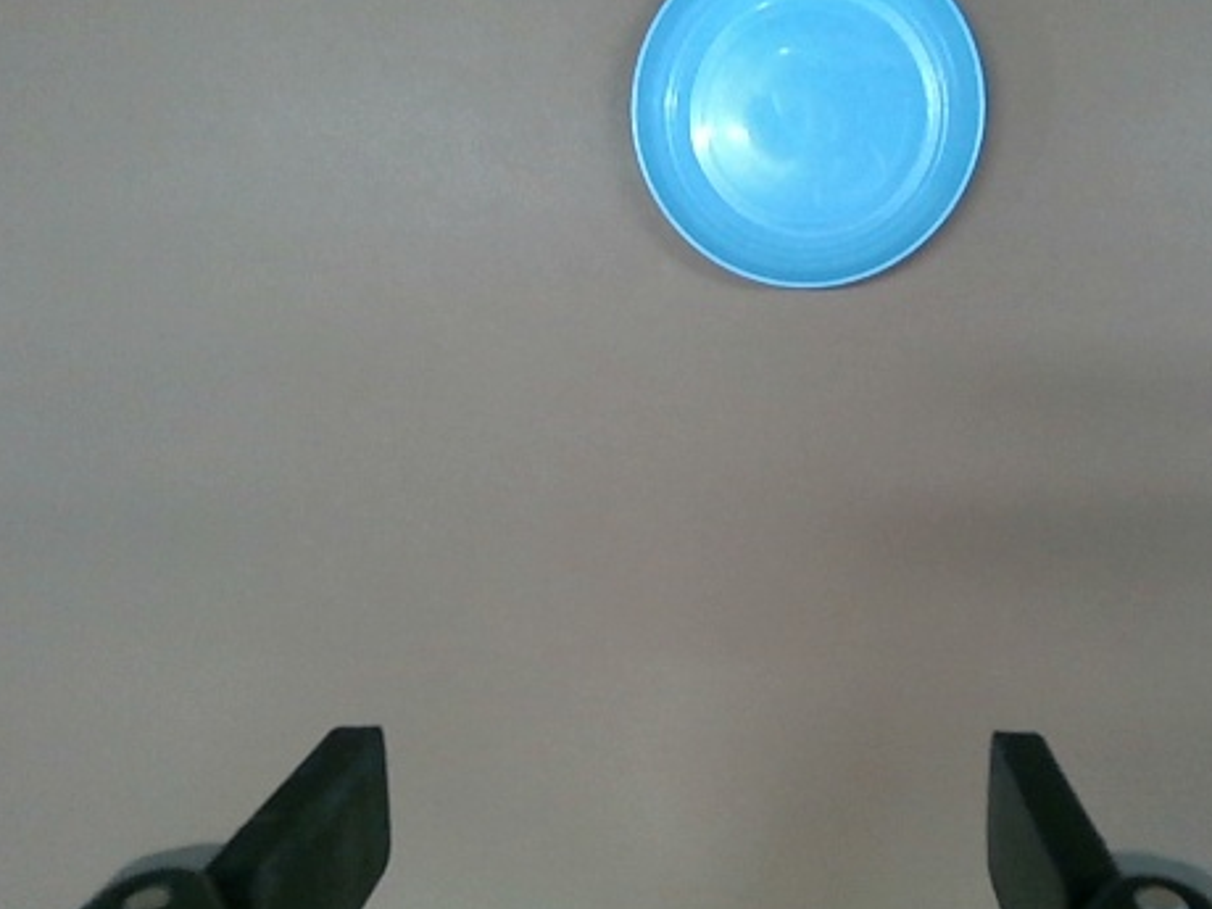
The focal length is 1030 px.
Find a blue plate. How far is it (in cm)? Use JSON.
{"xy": [810, 75], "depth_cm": 59.2}
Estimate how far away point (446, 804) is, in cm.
67.5
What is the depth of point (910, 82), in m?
0.589
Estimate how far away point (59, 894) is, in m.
0.696
